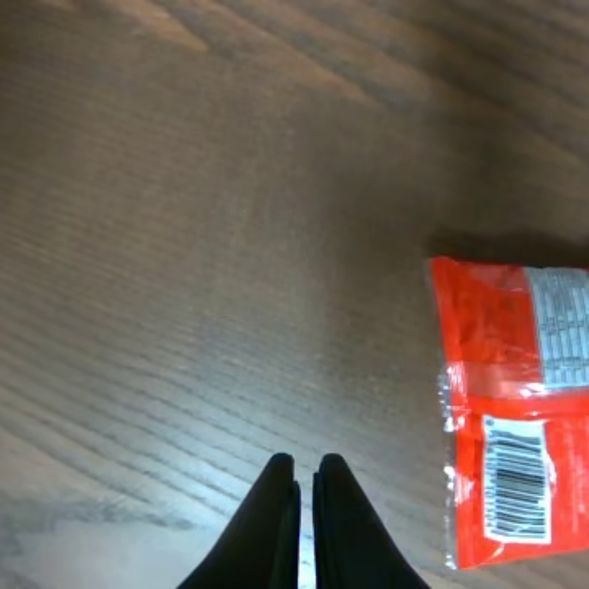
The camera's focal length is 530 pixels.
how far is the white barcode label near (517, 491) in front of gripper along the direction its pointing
62 millimetres or so.
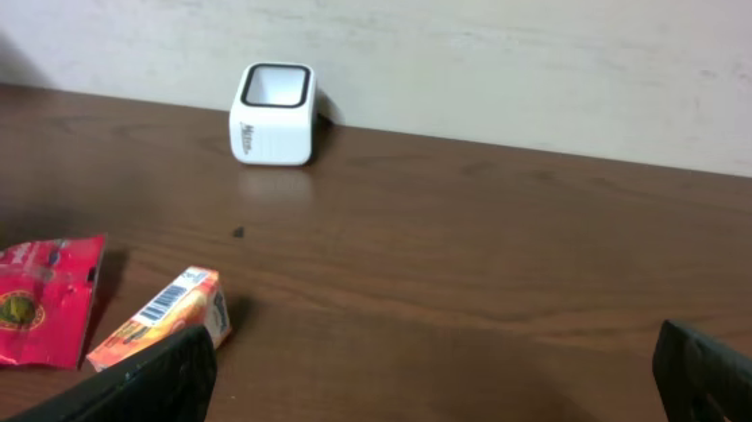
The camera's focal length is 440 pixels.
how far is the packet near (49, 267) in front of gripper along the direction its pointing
174 millimetres or so.
